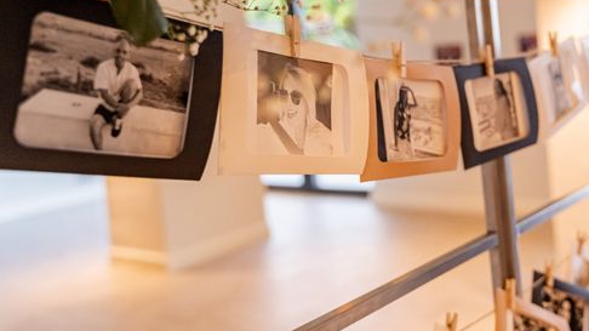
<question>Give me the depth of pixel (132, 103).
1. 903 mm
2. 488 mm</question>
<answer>1.</answer>
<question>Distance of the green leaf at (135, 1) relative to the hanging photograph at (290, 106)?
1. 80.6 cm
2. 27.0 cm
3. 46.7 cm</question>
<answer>2.</answer>
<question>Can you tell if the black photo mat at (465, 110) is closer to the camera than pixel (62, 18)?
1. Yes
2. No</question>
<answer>2.</answer>
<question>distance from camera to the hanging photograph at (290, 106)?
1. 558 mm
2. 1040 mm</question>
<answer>2.</answer>
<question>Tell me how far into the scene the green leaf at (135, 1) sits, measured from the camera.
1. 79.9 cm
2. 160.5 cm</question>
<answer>1.</answer>
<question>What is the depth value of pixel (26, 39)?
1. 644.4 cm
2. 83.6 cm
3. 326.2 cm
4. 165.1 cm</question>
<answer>2.</answer>
